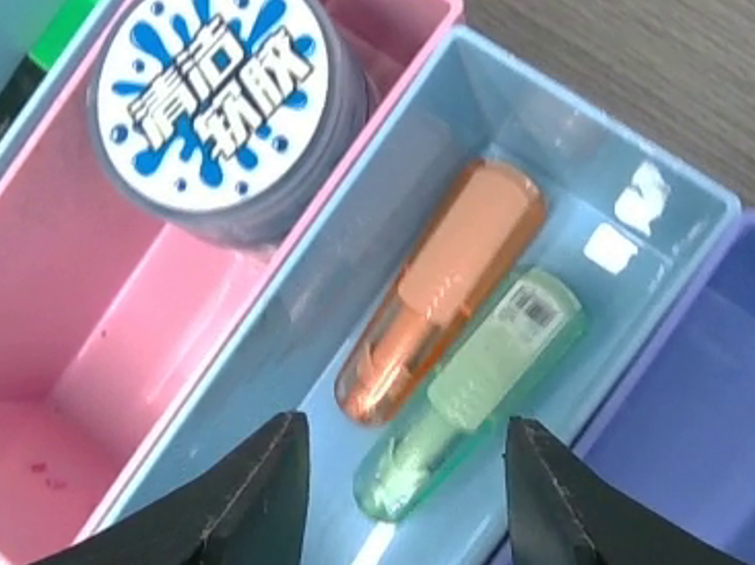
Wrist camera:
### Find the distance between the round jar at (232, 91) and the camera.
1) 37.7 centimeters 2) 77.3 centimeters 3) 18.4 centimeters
3)

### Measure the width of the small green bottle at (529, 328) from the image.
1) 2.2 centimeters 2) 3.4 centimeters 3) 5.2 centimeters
1)

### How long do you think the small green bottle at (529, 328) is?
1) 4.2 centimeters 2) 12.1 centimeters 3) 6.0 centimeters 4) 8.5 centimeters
4)

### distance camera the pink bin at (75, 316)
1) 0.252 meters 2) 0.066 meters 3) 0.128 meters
1)

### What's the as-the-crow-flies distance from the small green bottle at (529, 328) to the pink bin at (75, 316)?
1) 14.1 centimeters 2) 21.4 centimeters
1)

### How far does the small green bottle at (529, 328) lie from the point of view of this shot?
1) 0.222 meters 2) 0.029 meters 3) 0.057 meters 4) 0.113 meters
1)

